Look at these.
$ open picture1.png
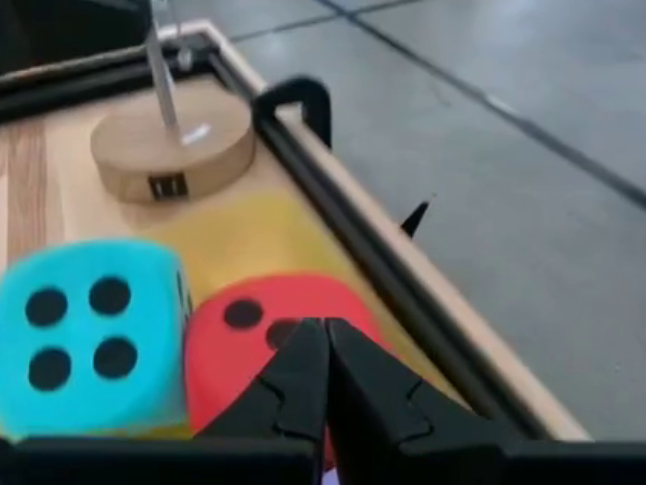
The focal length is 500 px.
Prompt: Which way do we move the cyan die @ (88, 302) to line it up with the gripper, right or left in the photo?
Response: Right.

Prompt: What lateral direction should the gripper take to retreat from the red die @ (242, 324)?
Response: Right.

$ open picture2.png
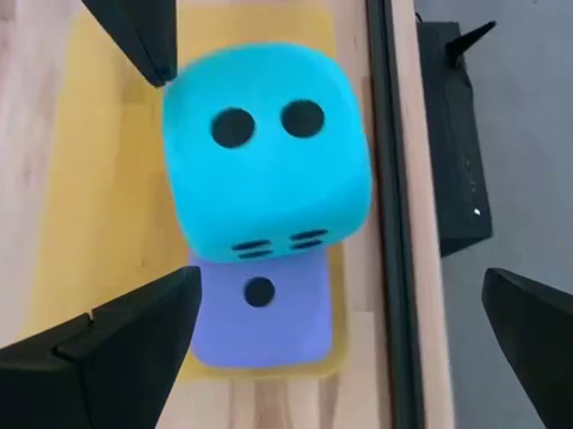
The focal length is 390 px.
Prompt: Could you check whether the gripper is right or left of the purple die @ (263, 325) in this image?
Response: Right.

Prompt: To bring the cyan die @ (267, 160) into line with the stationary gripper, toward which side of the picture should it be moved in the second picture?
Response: Right.

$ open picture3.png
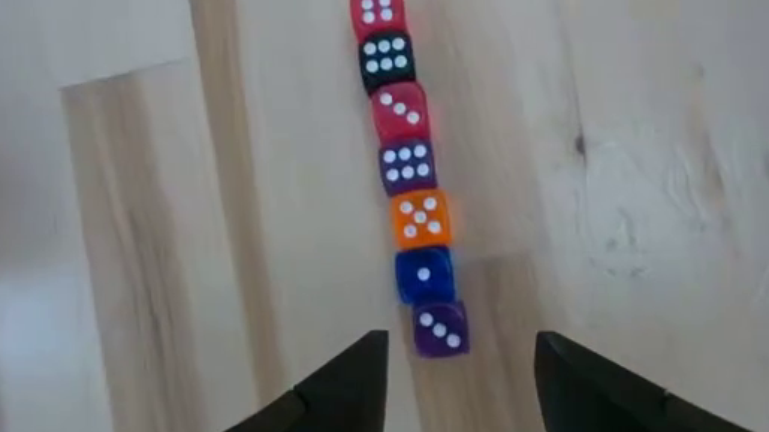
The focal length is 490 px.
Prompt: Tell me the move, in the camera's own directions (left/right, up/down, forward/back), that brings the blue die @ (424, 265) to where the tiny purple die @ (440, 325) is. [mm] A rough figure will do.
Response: Right by 4 millimeters; down by 14 millimeters; back by 2 millimeters.

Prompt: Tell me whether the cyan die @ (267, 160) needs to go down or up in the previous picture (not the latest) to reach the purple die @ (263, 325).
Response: Down.

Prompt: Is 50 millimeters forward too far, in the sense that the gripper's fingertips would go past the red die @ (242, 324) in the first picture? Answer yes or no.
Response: No.

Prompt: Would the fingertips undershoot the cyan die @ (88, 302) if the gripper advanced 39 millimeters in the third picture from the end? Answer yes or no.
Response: Yes.

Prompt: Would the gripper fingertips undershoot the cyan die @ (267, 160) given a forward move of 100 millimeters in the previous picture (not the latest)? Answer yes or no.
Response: No.

